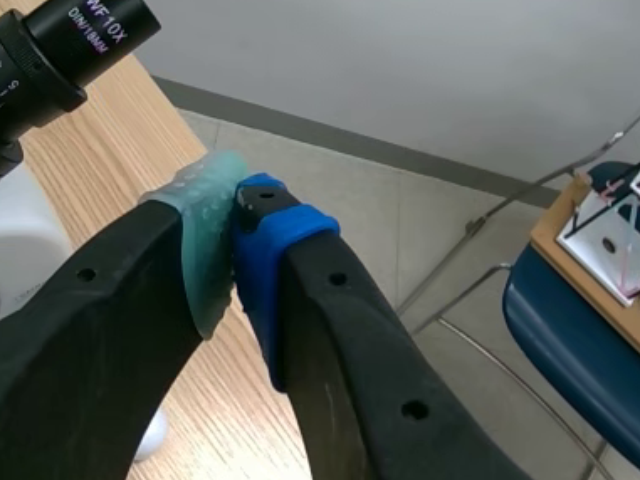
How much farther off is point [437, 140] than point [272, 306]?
1.38 meters
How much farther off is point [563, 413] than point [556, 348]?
0.48 meters
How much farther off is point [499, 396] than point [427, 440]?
1.41 meters
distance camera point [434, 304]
1.51 meters
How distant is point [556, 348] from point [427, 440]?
1.04 meters
